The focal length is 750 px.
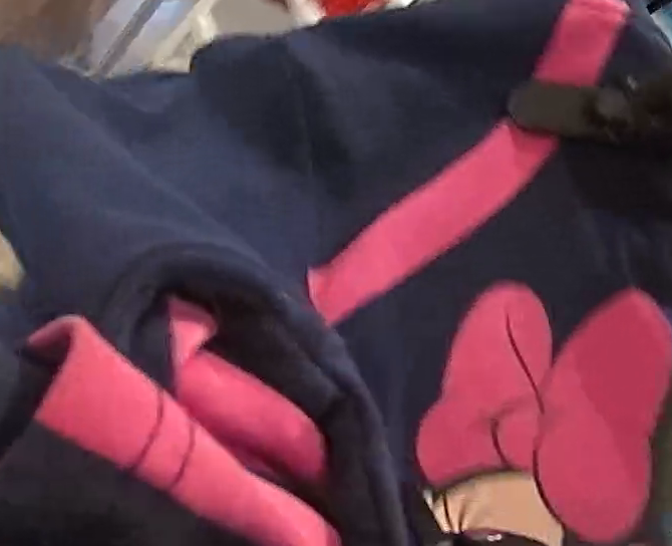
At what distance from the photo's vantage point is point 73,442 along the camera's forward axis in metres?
0.081

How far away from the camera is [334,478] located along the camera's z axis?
0.110m

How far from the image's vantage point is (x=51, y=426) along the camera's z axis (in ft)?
0.260

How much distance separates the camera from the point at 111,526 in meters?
0.083

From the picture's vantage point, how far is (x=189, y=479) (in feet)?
0.290

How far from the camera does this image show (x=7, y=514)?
0.079 metres
